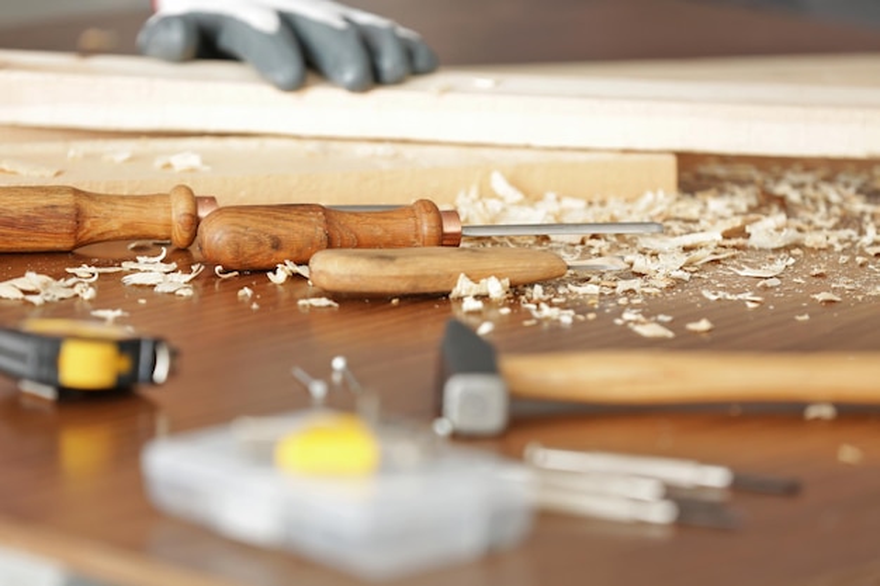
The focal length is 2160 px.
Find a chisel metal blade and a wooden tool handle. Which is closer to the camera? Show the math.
Chisel metal blade: pixel (560, 229), depth ≈ 121.1 cm
Wooden tool handle: pixel (428, 267), depth ≈ 109.2 cm
Depths: 109.2 < 121.1
Answer: wooden tool handle
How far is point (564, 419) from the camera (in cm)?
90.9
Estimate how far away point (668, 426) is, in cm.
91.0
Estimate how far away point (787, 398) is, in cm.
92.1
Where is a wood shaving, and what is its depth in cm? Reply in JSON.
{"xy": [766, 269], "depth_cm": 120.1}
